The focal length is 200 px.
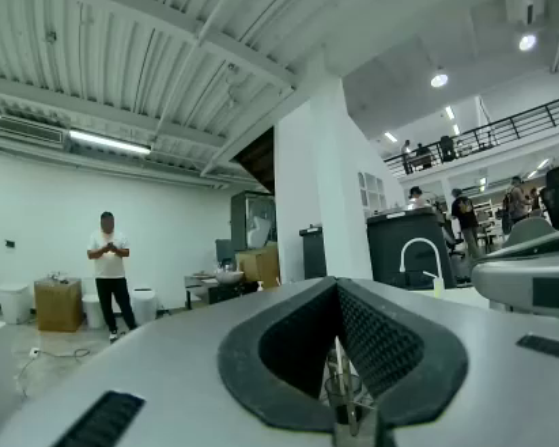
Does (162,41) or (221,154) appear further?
(221,154)

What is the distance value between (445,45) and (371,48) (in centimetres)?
336.1

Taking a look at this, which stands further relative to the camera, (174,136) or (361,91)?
(361,91)

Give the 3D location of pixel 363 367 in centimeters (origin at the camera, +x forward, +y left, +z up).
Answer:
(8.1, -3.3, -6.7)

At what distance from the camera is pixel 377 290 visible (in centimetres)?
9.1

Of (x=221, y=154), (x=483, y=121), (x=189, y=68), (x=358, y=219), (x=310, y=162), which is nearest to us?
(x=358, y=219)

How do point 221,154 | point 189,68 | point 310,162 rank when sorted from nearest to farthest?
1. point 189,68
2. point 310,162
3. point 221,154

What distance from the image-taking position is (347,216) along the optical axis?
124.7cm

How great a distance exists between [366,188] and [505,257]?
296.4 cm

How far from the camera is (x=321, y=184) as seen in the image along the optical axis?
4.561ft

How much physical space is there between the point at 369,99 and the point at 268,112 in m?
3.259

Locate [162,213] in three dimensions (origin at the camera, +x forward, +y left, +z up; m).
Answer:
(3.875, 2.236, 0.113)

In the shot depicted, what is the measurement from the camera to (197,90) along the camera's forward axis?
201.4cm

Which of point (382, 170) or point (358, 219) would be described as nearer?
point (358, 219)

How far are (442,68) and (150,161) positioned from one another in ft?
21.225

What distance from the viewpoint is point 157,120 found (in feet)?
8.040

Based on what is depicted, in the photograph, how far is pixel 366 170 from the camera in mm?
2915

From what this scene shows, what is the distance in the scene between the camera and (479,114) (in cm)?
351.6

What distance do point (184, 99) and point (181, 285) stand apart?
3213mm

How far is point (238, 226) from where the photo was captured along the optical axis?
9.990 feet

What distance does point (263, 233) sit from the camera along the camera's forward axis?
9.837ft

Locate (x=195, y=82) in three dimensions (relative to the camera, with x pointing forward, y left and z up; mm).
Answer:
(1888, 994, 1451)

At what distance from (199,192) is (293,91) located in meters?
3.271
